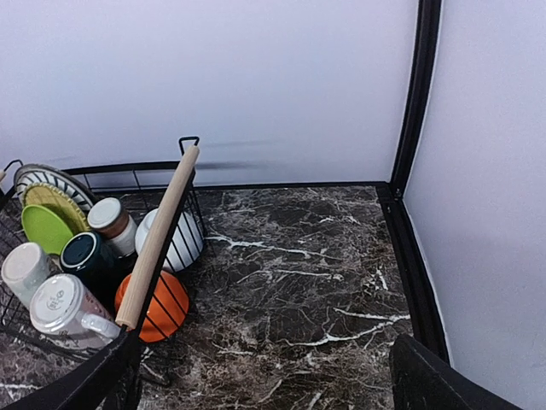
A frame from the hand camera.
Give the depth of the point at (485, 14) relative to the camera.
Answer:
237 mm
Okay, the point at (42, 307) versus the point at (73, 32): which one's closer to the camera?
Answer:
the point at (42, 307)
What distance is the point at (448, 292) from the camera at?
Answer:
395 mm
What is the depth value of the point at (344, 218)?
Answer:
530 mm
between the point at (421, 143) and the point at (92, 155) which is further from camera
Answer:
the point at (92, 155)
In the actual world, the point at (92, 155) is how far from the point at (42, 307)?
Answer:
438 mm
